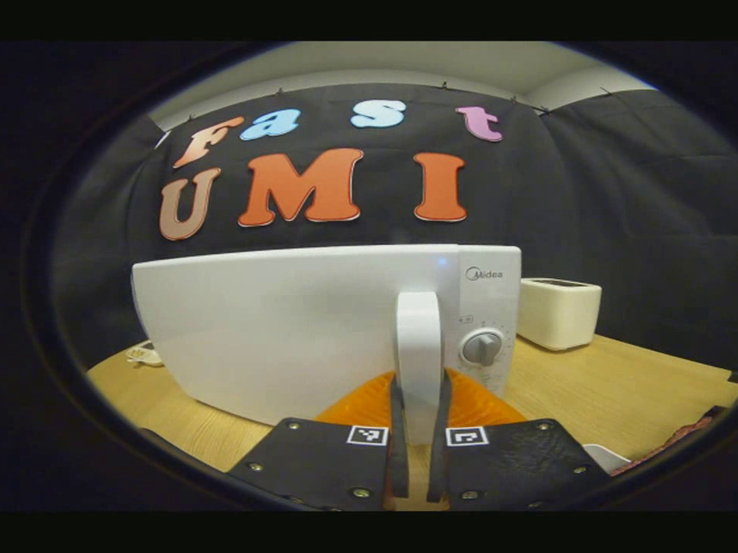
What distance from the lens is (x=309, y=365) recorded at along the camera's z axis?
17.5 centimetres

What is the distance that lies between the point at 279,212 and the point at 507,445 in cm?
79.3

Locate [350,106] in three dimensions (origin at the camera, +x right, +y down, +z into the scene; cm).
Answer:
(-10.3, -69.1, 68.5)

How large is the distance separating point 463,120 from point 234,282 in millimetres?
861

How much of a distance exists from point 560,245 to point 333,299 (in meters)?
0.905

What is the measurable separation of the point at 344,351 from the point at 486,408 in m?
0.105

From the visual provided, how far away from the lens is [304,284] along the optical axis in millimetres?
162

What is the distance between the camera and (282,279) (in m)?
0.163

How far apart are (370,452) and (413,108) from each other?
3.105 ft

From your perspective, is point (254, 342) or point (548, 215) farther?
point (548, 215)

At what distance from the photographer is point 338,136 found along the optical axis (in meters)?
0.684

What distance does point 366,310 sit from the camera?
0.522 ft

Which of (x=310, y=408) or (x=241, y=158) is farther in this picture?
(x=241, y=158)

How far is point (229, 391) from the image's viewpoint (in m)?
0.201

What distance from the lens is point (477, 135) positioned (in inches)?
25.48

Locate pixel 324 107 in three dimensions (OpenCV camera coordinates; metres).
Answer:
(-0.199, -0.691, 0.688)

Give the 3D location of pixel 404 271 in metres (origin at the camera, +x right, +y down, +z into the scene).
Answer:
(0.022, -0.004, 0.152)

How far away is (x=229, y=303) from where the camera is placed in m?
0.174

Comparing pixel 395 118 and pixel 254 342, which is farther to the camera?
pixel 395 118

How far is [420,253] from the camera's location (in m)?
0.149

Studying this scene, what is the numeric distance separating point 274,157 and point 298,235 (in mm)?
318
